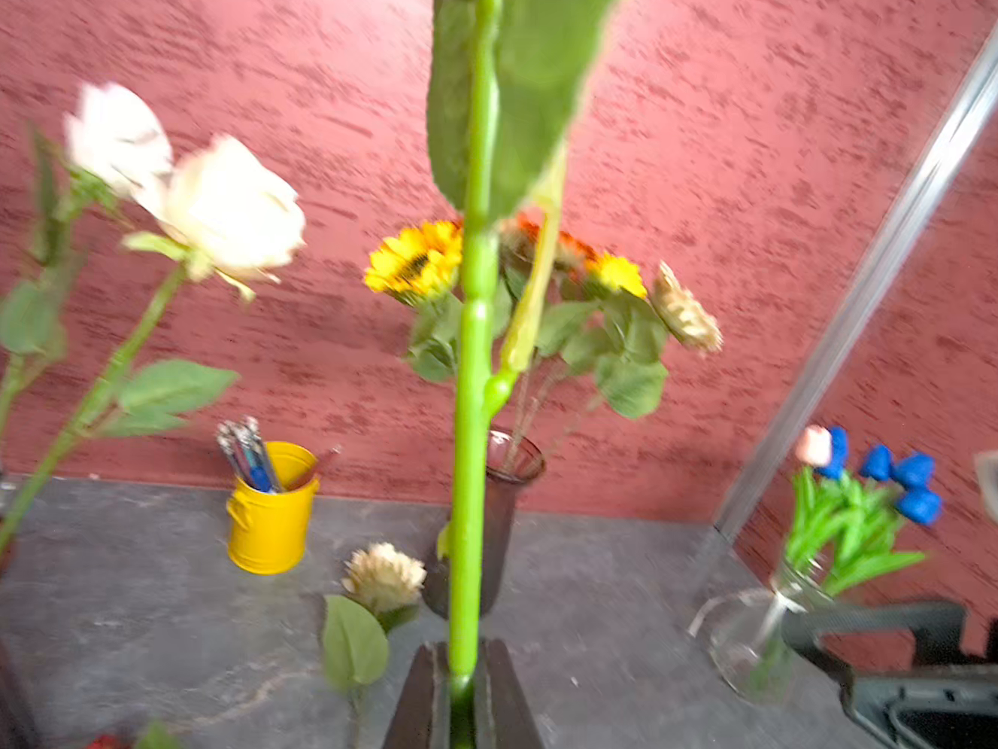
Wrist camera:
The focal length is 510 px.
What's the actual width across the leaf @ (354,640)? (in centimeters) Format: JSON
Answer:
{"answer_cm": 7.1}
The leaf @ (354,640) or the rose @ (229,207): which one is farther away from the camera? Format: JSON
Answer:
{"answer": "leaf"}
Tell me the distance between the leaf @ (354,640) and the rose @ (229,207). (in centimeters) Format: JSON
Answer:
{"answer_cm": 43.3}
